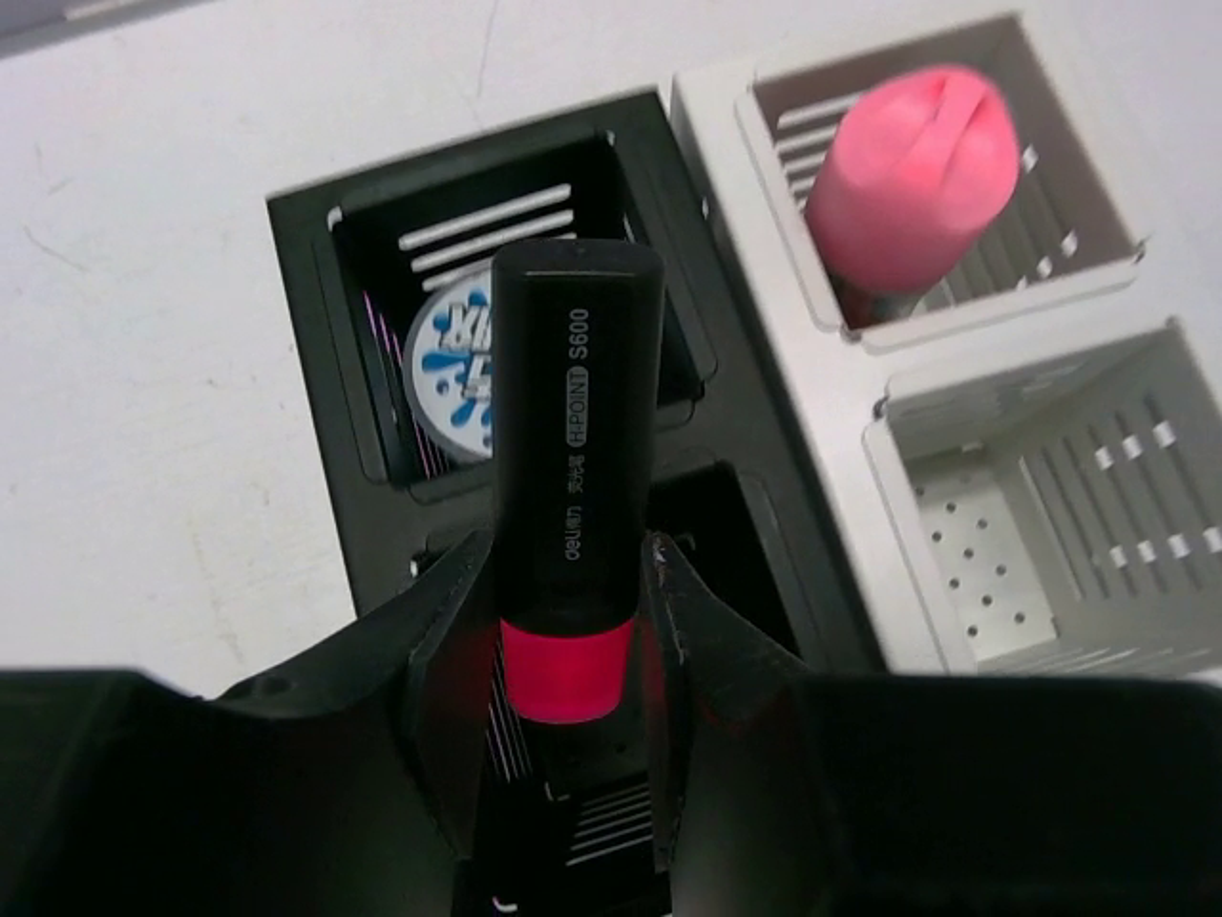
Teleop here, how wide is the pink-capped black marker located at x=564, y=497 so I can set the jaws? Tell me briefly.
Around 26 millimeters across.
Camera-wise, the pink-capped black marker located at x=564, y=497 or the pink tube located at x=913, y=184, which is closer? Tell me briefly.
Looks like the pink-capped black marker.
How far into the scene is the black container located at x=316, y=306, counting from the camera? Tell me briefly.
It's roughly 185 millimeters from the lens.
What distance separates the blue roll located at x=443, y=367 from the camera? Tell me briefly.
Looks like 216 millimeters.
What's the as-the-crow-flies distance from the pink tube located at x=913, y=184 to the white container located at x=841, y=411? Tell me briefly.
That's roughly 51 millimeters.
